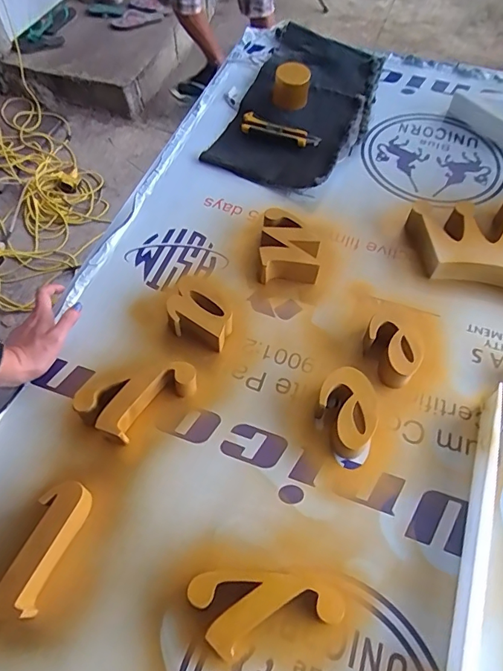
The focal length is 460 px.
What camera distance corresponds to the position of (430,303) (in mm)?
648

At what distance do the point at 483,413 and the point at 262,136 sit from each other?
0.59 meters

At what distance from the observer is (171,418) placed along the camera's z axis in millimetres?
551

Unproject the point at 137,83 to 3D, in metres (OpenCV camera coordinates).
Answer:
(-0.577, -1.281, 2.274)

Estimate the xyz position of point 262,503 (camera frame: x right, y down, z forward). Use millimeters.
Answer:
(12, 181, 504)

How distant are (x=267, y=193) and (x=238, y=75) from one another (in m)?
0.37

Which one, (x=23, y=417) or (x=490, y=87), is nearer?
(x=23, y=417)

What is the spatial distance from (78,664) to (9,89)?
2.74 metres

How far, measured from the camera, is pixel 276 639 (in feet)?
1.45

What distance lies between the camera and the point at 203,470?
0.52 meters

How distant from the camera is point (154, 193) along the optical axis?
77.4cm

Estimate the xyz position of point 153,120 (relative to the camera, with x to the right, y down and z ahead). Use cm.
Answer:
(-52.0, -113.5, 237.3)

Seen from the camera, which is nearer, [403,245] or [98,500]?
[98,500]

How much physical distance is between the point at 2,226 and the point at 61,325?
1.56m

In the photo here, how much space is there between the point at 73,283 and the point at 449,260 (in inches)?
20.88

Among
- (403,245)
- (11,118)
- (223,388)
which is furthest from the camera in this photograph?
(11,118)

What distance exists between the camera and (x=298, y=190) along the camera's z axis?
29.71 inches

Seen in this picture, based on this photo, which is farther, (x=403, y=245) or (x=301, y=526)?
(x=403, y=245)

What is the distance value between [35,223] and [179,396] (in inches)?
63.12

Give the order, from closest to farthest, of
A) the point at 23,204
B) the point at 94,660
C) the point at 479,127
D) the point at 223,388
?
the point at 94,660
the point at 223,388
the point at 479,127
the point at 23,204

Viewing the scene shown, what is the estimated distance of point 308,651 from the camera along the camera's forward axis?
0.44 metres

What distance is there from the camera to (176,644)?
44.1cm

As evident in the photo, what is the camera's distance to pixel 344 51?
1.00 metres
